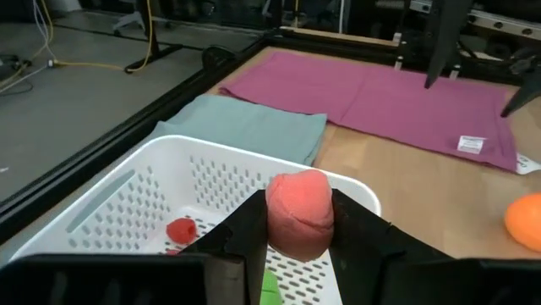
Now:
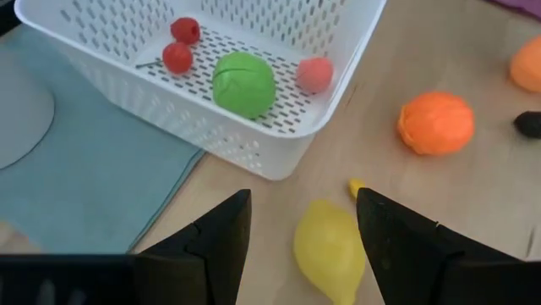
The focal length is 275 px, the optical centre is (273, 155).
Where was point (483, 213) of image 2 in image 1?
out of view
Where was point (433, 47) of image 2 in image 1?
[424, 211]
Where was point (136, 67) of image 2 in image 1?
hidden
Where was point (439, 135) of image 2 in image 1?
out of view
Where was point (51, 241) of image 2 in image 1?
out of view
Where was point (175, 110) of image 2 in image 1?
out of view
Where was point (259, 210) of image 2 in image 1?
out of view
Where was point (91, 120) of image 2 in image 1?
out of view
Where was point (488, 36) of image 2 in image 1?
[469, 191]
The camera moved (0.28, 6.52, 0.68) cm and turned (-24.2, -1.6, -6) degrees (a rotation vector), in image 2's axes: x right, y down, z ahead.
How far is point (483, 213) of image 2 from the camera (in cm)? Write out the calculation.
Same point in image 1: out of view, so can't triangulate
Estimated depth ≈ 20.6 cm
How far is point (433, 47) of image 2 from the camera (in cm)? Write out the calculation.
Same point in image 1: (424, 211)
Lens distortion: small
With the camera's turn undone = (424, 211) rotated by (24.2, 1.6, 6) degrees = (432, 110)
Parallax in y = 110 − 47 = 63 px
Pixels from centre = 110 − 155 = -45 px
Depth = (focal length × move down − pixels from centre × move ahead) / parallax = (275 × 6.52 − (-45) × 0.68) / 63 = (1793 − (-30.6)) / 63 = 1823.6 / 63 = 28.9 cm
